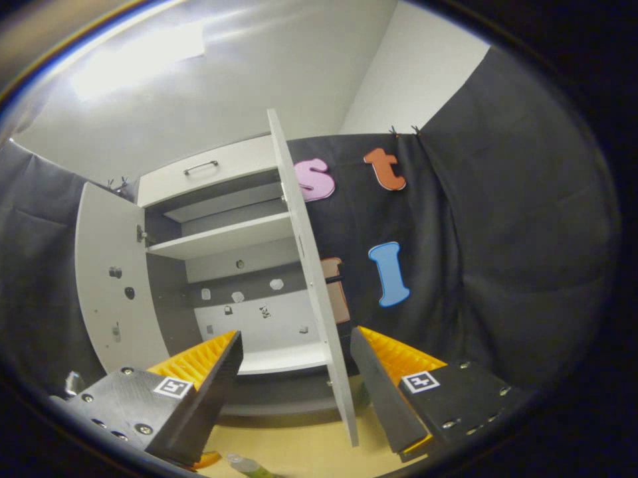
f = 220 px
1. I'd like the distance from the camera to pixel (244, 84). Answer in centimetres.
132.0 cm.
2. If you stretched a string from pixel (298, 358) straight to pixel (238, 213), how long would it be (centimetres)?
63.8 cm.
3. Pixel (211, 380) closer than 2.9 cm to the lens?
No.
